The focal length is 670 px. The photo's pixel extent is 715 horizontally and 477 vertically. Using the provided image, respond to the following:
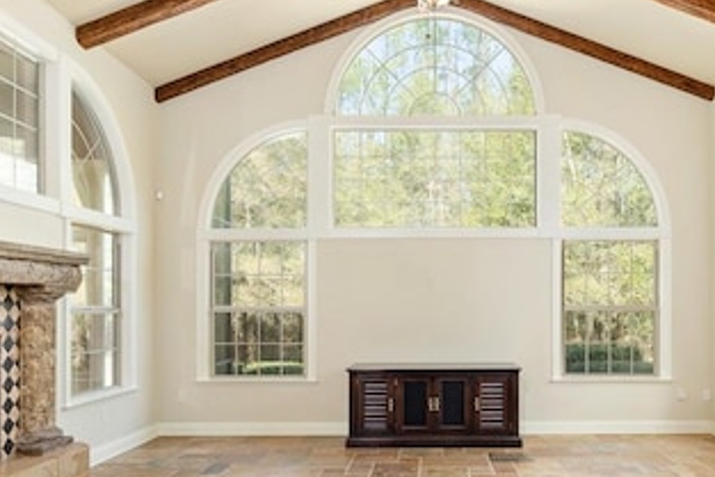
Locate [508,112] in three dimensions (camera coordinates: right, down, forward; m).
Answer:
(1.64, -1.33, 7.16)

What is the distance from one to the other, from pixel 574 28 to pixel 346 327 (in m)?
3.86

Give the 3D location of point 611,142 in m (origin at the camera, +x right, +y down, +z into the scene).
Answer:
(2.72, -1.02, 6.98)

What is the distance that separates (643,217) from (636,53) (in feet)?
5.55

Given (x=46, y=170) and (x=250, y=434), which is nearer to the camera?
(x=46, y=170)

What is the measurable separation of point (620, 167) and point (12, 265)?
5.63 m

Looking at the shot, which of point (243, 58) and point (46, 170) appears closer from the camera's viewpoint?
point (46, 170)

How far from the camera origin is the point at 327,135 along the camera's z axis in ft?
23.7

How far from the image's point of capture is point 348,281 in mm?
7025

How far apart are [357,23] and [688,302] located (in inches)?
178

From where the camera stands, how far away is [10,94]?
529 centimetres

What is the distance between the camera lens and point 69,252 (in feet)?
17.1

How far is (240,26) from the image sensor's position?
6707 mm

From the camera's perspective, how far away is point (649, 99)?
22.8ft

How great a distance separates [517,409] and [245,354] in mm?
2898

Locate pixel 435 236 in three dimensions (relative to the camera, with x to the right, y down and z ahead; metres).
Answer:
(0.84, -0.01, 6.98)

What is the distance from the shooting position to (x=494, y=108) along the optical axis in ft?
23.5

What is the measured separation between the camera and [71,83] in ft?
19.4

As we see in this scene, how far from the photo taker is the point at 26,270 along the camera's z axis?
475 centimetres

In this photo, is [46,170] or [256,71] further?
[256,71]

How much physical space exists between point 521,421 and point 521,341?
2.73ft
